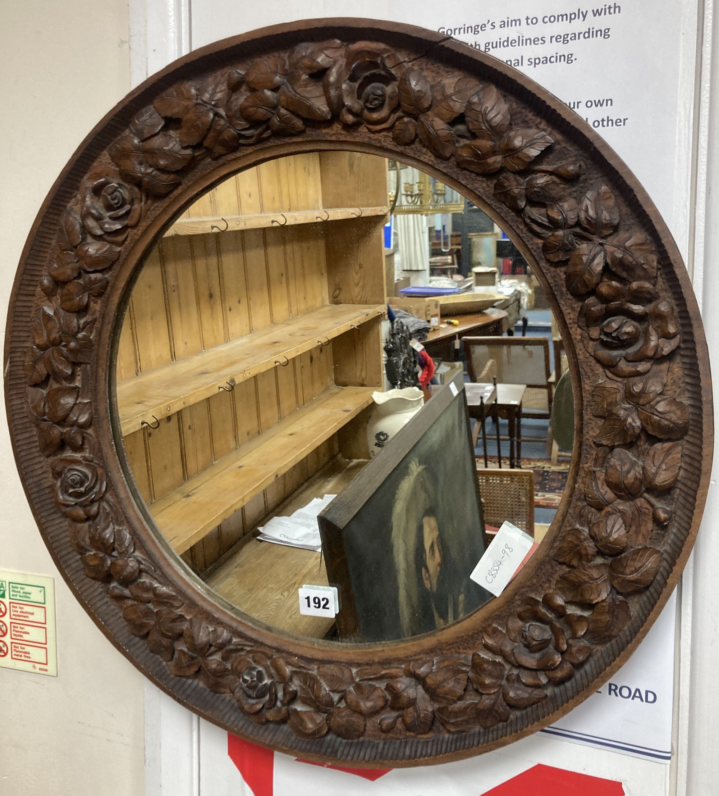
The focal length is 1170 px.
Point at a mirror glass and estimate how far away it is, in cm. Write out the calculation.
Location: (341, 398)
Opposite edges: (257, 167), (433, 629)
Apparent size = sqrt((433 - 257)**2 + (629 - 167)**2) = 494 px
Real size ~ 47.0 cm
Depth = focal length * real size / apparent size = 1170 * 47.0 / 494 = 111.3 cm
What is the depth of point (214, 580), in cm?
116.2
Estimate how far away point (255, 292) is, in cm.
114.9
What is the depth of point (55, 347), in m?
1.184
